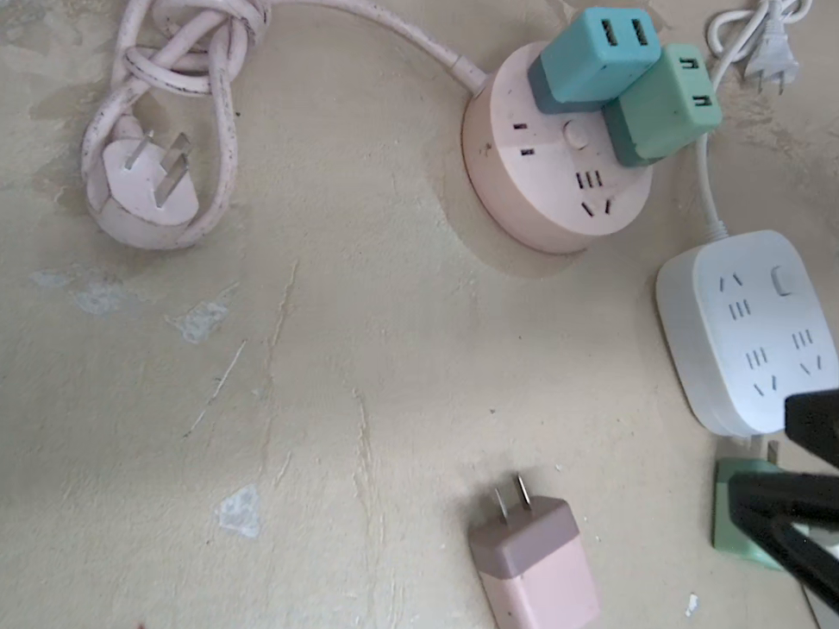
> If this image were projected onto a thin screen and watched from behind the screen, would the plug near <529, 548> appear to the left or right of the white socket block near <748, 336>?
right
> A bar sliding in from the left side of the image would reach which one last, the white socket block near <748, 336> or the plug?
the white socket block
